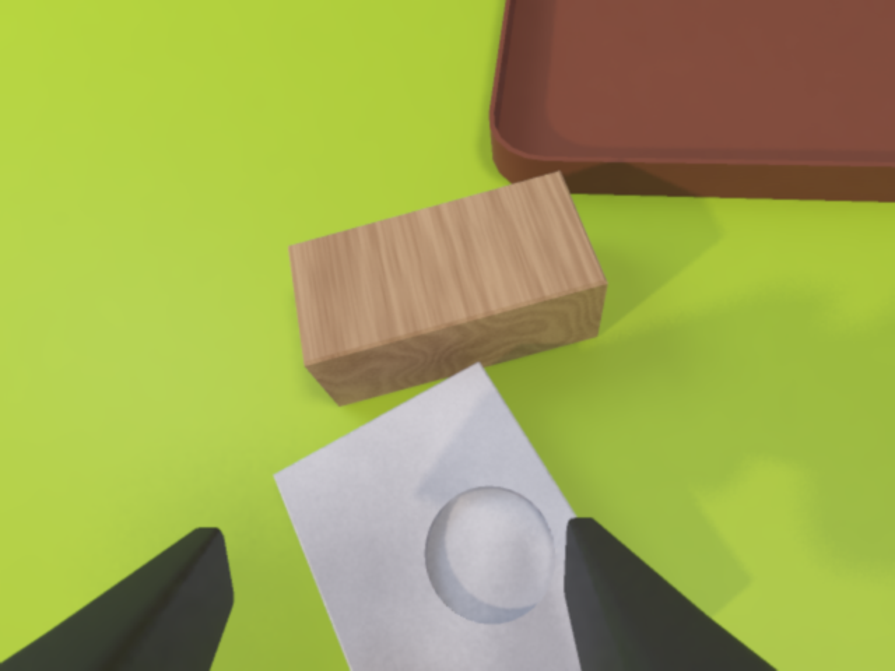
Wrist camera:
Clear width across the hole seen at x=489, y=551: 2.9 centimetres
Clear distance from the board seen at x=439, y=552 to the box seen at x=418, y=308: 0.5 centimetres
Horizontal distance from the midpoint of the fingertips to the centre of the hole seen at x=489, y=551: 1.5 centimetres
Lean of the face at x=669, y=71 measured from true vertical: 90 deg
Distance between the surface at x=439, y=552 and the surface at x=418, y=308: 5.7 centimetres
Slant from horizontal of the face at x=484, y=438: 0 deg
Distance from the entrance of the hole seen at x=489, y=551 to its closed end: 0.3 centimetres
